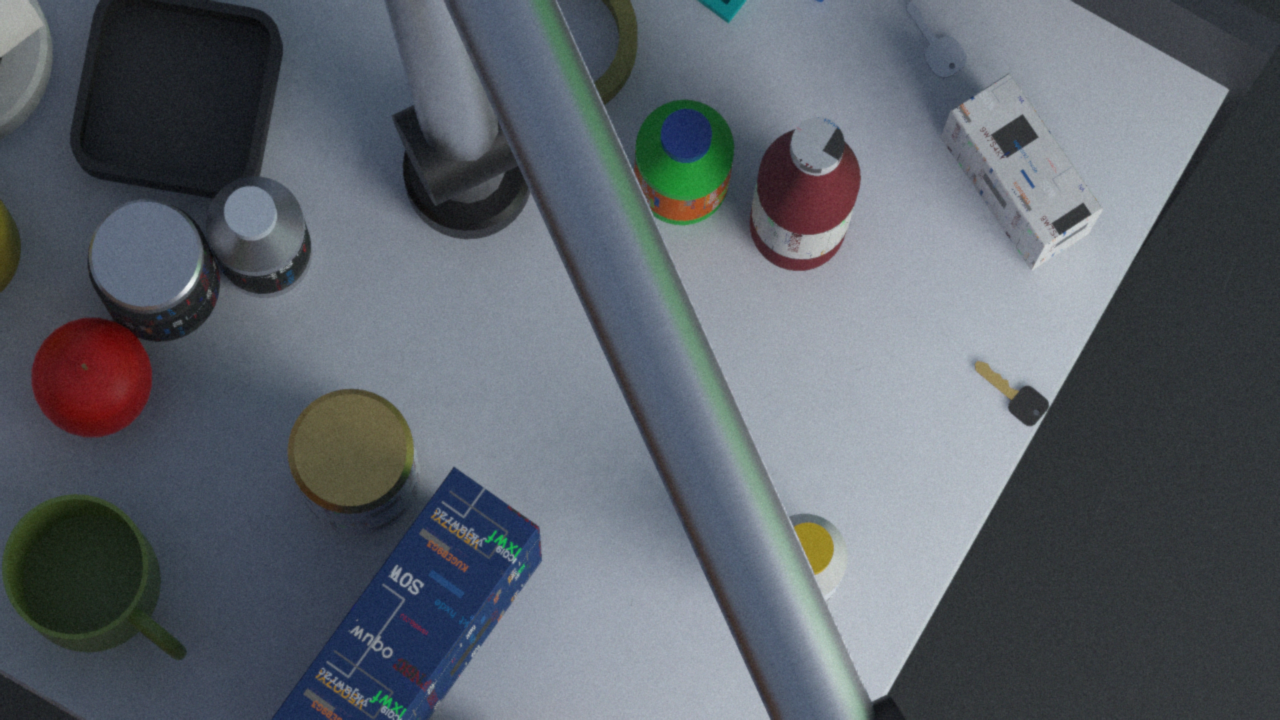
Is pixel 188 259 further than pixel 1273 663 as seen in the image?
No

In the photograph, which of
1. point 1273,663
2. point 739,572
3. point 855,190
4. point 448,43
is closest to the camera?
point 739,572

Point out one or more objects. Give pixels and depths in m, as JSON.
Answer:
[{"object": "box", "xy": [1020, 171], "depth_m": 2.596}, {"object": "tray", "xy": [176, 94], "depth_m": 2.674}]

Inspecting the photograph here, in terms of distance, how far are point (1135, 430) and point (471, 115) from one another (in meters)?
0.992

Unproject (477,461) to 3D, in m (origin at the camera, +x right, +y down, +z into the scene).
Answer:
(-0.099, 0.062, 2.642)

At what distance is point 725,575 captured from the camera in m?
1.973

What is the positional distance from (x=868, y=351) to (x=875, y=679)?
20.1cm

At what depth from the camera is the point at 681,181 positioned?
257.1 cm

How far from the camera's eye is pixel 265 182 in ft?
8.443

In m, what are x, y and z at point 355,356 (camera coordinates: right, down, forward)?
(-0.174, -0.002, 2.652)

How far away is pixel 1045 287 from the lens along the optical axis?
2.664 meters

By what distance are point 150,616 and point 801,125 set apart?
1.687ft

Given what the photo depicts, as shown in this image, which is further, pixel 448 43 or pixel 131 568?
pixel 131 568

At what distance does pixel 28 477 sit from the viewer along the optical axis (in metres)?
2.637

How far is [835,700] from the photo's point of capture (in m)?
1.983

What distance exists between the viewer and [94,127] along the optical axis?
2.670m

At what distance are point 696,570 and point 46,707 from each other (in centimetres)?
80.6

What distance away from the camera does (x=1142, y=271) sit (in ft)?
10.928
